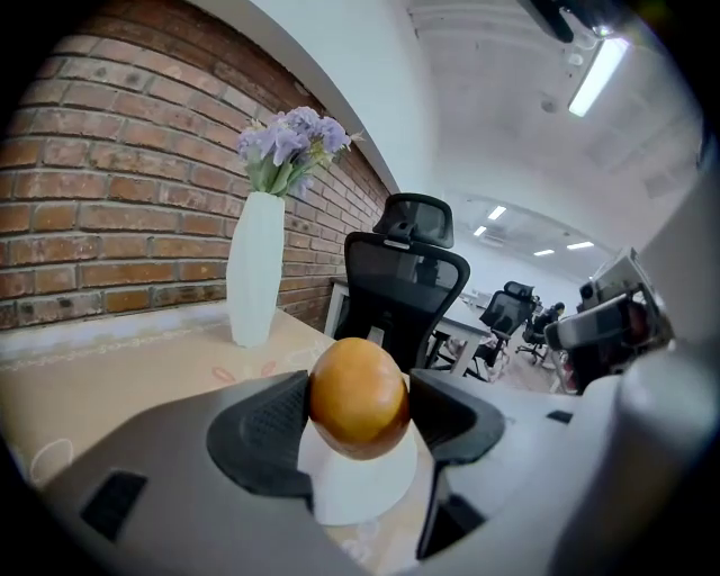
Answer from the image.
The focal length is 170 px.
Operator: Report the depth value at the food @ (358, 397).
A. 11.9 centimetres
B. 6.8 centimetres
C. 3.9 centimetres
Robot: B.
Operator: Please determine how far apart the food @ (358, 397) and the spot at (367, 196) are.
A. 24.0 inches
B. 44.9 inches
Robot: B.
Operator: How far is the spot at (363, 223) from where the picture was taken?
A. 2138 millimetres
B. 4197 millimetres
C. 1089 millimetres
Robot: C.
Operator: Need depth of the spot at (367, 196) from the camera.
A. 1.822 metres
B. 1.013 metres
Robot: B.
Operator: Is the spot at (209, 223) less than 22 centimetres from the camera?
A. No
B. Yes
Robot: A.
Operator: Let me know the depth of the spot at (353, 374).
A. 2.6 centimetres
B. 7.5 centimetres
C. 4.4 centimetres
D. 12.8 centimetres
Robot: B.
